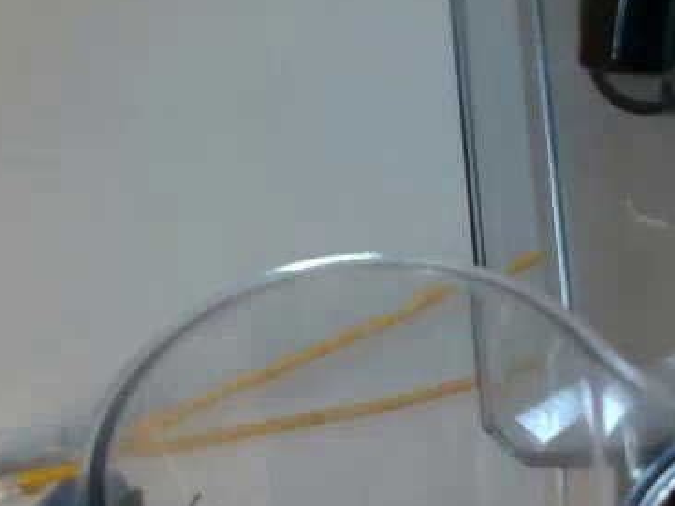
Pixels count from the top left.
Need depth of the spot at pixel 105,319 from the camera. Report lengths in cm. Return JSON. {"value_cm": 91.2}
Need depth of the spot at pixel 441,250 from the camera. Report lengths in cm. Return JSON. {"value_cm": 102.8}
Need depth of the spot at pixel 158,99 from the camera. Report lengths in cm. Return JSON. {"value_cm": 95.3}
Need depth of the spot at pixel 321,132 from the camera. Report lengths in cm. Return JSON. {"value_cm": 99.9}
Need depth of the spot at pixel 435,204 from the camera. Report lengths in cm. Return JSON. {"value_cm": 103.0}
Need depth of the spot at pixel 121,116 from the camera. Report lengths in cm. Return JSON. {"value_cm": 94.0}
